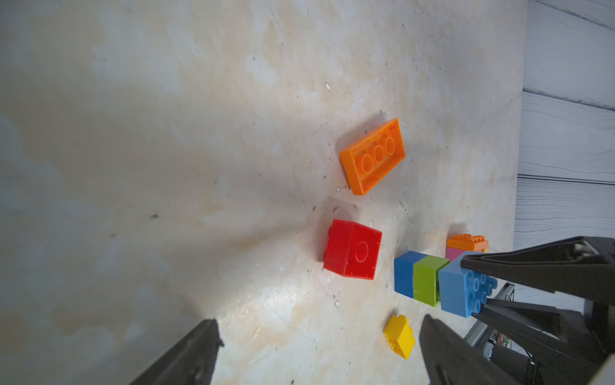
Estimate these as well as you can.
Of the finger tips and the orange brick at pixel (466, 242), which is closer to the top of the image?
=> the orange brick at pixel (466, 242)
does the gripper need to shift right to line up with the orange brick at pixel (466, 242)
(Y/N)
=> Y
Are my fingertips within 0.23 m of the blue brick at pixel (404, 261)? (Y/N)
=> Y
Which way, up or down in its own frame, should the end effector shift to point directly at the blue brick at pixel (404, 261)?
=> down
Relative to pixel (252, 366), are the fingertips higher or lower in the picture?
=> higher
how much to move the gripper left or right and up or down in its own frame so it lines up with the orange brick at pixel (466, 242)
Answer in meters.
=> right by 0.188 m; down by 0.072 m
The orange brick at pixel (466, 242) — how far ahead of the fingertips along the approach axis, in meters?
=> 0.156 m
